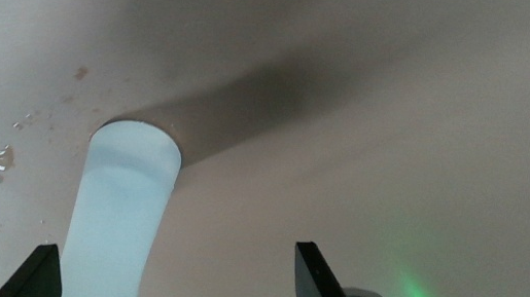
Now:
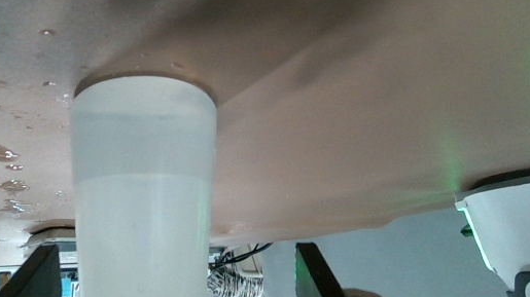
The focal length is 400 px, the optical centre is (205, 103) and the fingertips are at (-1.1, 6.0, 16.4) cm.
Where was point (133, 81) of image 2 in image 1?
[146, 126]
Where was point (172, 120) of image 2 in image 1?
[152, 172]
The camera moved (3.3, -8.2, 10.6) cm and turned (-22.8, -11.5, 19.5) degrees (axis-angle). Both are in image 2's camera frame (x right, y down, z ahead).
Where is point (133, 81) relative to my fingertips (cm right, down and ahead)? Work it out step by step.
In image 1: (146, 126)
Lens distortion: small
Corrected for the turn = (146, 126) rotated by (22.8, 11.5, -19.5) degrees = (209, -30)
Shift in y = -30 - 81 = -111 px
Pixels from centre = -30 - 103 = -133 px
Depth = (focal length * move down - pixels from centre * move ahead) / shift = (400 * (-8.2) - (-133) * 10.6) / (-111) = (-3280 - (-1409.8)) / (-111) = -1870.2 / (-111) = 16.8 cm
Right of the camera = (x - centre x) * depth / focal length = (133 - 205) * 16.8 / 400 = -3.0 cm
Down from the camera = (y - centre y) * depth / focal length = (81 - 103) * 16.8 / 400 = -0.9 cm
From the fingertips = (right, down, depth) - fingertips = (-3.0, -0.9, 16.8) - (-1.1, 6.0, 16.4) = (-1.9, -6.9, 0.4) cm
Between the fingers? no
